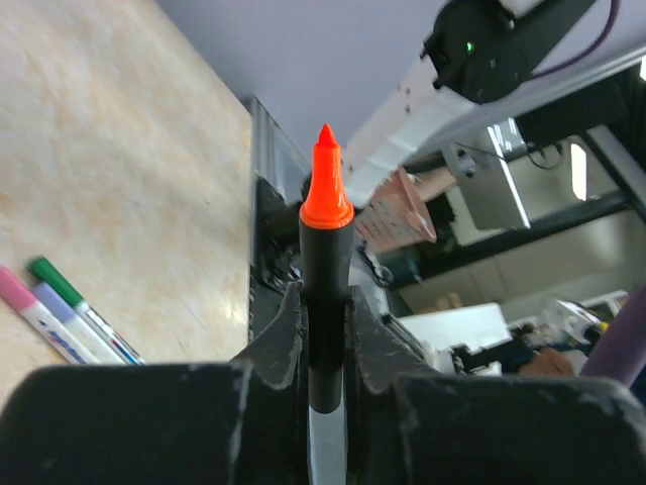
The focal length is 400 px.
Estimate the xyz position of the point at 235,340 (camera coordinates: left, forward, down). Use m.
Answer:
(0.104, 0.442, 0.109)

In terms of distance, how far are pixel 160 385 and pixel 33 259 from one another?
1.000ft

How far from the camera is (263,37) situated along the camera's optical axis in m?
0.680

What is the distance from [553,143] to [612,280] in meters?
3.858

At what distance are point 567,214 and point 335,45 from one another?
13.817 feet

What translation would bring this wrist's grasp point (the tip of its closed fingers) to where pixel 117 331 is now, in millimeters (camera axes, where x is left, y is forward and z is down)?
(168, 161, 51)

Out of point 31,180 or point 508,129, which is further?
point 508,129

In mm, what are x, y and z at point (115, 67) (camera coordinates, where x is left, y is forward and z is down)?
(232, 426, -192)

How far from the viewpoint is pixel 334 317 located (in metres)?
0.126

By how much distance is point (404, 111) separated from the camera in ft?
1.350

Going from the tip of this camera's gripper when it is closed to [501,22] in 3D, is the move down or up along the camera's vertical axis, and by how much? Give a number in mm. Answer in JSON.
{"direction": "up", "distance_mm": 206}

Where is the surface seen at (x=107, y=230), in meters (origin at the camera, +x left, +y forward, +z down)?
(0.190, 0.338, -0.011)

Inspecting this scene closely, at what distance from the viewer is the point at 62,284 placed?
272mm

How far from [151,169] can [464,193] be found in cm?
98.1

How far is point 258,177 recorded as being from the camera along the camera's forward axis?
2.124 feet

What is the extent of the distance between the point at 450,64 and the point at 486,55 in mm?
34

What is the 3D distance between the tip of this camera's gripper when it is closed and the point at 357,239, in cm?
87.7

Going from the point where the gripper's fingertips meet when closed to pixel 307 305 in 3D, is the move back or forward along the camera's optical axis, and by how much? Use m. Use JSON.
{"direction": "back", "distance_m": 0.028}

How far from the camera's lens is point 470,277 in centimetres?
447.8

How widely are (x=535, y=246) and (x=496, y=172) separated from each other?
3685 mm

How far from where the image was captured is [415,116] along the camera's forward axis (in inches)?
15.88

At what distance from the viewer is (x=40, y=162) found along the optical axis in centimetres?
30.4

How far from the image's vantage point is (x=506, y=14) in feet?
1.085

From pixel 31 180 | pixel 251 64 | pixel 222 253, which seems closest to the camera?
pixel 31 180

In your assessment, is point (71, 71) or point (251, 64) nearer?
point (71, 71)

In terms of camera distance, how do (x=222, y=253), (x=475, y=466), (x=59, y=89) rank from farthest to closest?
(x=222, y=253)
(x=59, y=89)
(x=475, y=466)

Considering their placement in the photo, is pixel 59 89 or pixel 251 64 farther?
pixel 251 64
